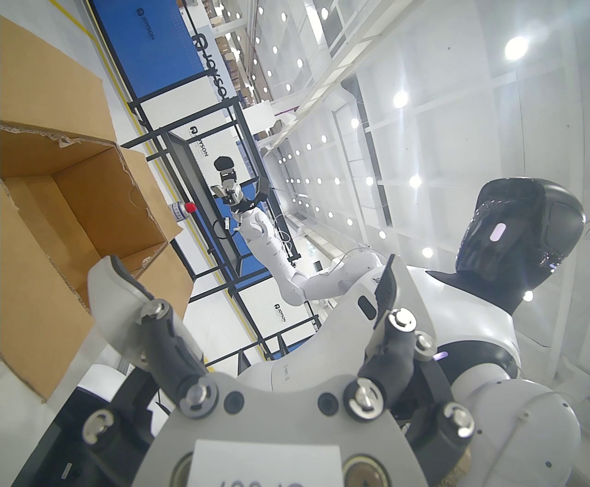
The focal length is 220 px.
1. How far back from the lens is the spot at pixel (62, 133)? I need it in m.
Around 0.29m.
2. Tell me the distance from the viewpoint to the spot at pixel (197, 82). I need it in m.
Around 2.62m.
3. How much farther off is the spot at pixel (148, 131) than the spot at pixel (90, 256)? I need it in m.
Around 2.23m.
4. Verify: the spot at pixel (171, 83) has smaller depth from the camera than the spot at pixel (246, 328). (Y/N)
Y.
